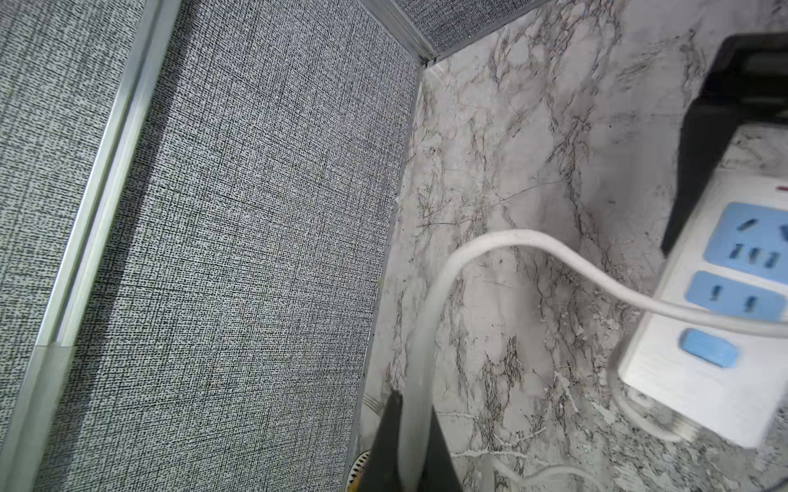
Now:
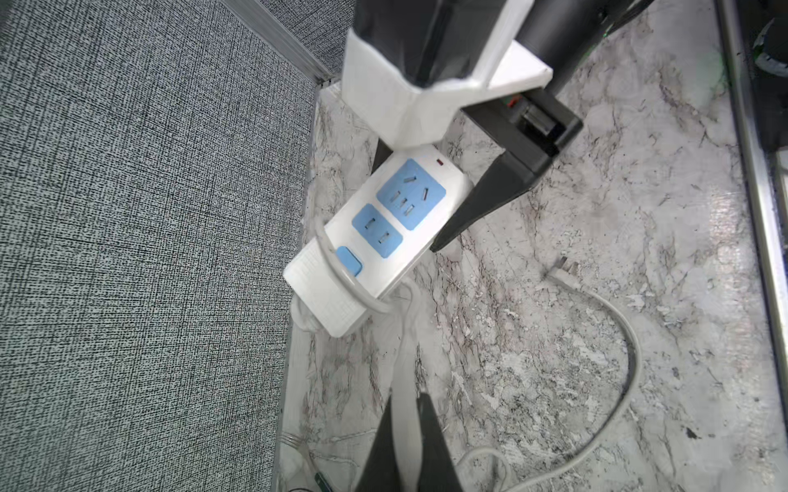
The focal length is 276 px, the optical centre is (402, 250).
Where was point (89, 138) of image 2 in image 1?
[242, 113]
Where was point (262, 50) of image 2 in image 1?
[376, 31]
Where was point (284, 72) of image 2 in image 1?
[393, 53]
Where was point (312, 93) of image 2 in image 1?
[416, 74]
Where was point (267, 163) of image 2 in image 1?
[371, 142]
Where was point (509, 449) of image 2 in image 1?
[626, 474]
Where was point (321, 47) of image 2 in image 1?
[430, 25]
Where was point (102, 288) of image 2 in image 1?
[242, 240]
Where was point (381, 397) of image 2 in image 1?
[466, 382]
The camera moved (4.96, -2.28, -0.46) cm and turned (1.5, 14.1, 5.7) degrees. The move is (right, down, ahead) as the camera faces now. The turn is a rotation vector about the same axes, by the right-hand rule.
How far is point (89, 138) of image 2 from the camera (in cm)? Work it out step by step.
In image 1: (242, 113)
Lens distortion: small, but non-square pixels can throw off triangulation
Depth ≈ 38.8 cm
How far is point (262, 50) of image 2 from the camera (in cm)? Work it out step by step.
In image 1: (376, 31)
Lens distortion: small, but non-square pixels can throw off triangulation
Depth ≈ 60.2 cm
